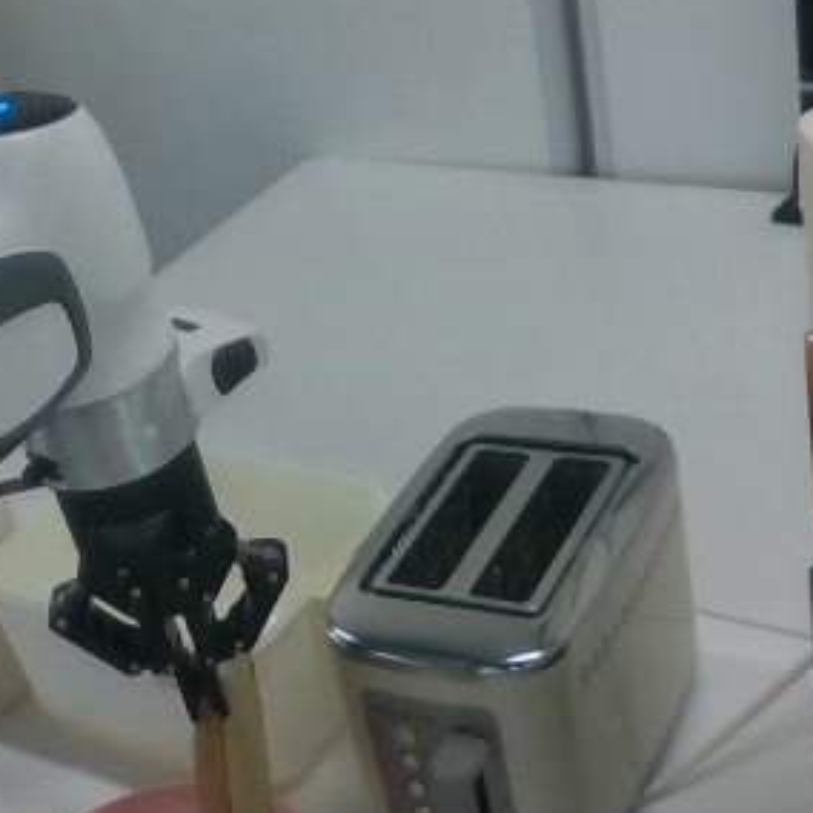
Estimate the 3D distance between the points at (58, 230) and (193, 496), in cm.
16.5
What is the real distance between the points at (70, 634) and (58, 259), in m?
0.24
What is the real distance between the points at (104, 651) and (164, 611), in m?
0.04
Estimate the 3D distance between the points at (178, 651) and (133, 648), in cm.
2.5
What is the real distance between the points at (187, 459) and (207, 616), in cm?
9.7
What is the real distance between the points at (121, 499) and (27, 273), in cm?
14.3
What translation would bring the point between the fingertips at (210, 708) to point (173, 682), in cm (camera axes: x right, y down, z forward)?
-1.9, -1.6, -2.0
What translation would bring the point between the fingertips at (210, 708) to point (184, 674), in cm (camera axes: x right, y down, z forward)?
-1.3, -2.2, -2.8
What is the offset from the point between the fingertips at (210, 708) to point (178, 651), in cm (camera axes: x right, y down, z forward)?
-1.6, -3.4, -2.6
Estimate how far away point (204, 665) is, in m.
0.92
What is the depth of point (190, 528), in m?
0.85
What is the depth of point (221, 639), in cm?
91.7
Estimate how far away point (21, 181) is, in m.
0.73
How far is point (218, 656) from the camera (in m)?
0.92
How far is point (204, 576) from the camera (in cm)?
88.7
